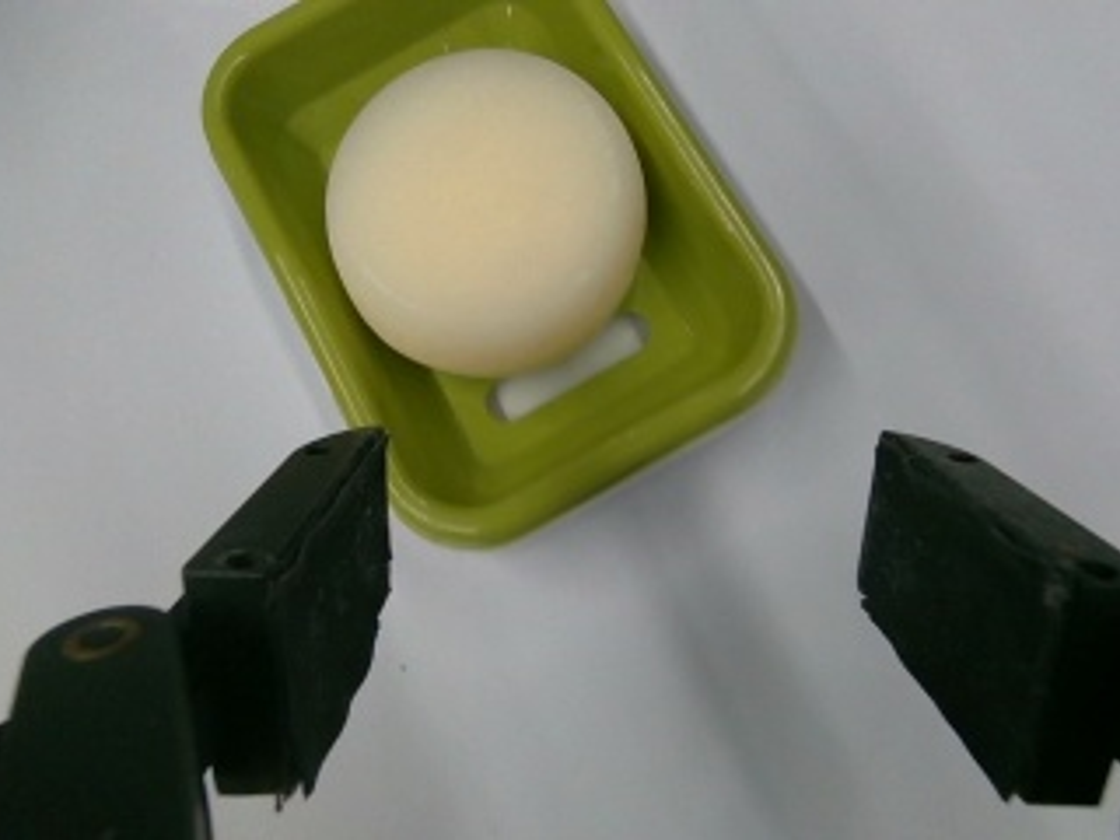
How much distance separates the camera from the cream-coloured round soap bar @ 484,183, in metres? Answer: 0.146 metres
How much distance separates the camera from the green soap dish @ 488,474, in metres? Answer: 0.172 metres
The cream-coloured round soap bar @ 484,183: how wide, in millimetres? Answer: 63 millimetres
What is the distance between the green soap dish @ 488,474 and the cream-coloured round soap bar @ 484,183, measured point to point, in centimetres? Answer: 6.3 centimetres
